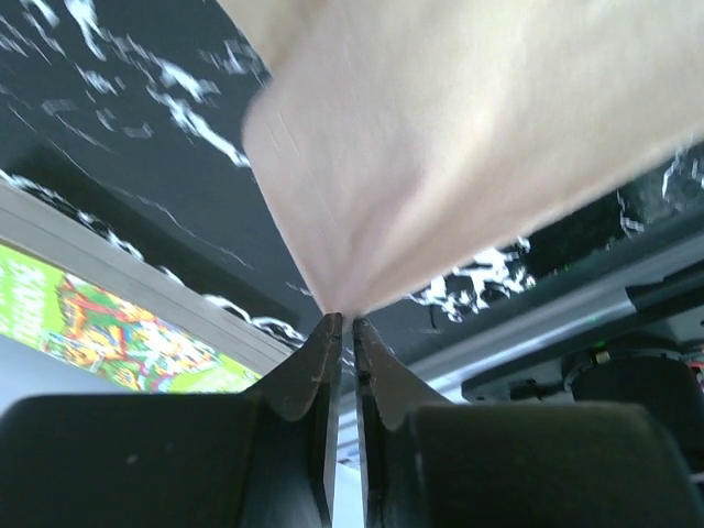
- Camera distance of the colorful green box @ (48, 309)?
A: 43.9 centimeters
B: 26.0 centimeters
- B
